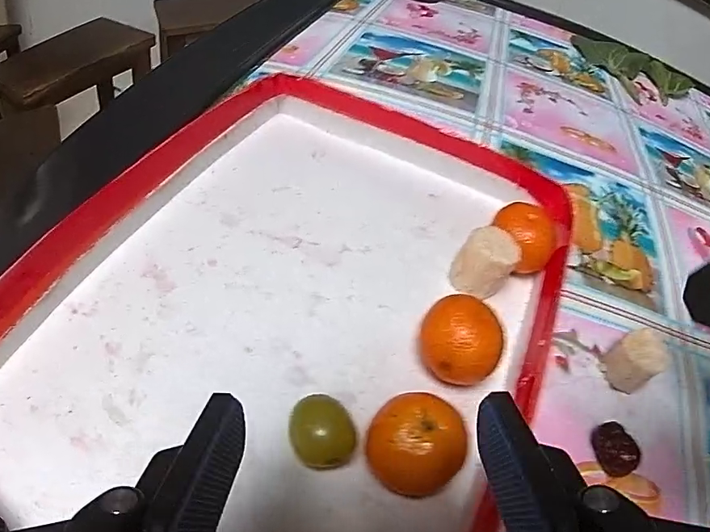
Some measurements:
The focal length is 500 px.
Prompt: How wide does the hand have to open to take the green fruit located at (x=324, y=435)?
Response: 0.9 in

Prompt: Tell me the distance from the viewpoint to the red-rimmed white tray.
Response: 9.2 in

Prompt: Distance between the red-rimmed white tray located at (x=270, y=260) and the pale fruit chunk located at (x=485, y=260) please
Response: 4.0 in

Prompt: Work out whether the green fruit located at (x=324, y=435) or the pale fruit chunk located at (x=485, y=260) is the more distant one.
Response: the pale fruit chunk

